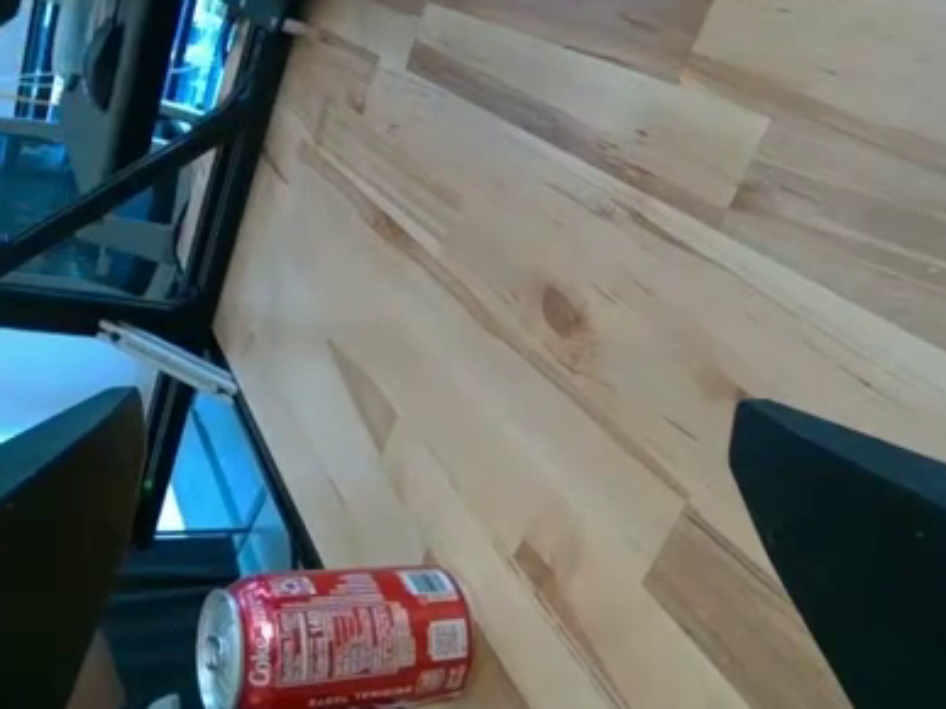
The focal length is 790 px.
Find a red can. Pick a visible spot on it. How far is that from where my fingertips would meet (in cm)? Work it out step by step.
Where the fingertips would meet: at (455, 427), depth ≈ 10.9 cm
Red can: at (331, 646), depth ≈ 34.7 cm
Ahead = object depth − fingertip depth = 34.7 − 10.9 = 23.8 cm
Right of the fingertips ≈ -3.1 cm
Down from the fingertips ≈ 13.7 cm
Distance = √(ahead² + right² + down²) = √(23.8² + (-3.1)² + 13.7²) = 27.6 cm
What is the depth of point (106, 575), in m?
0.093
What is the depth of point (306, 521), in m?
0.570
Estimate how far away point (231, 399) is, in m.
0.732
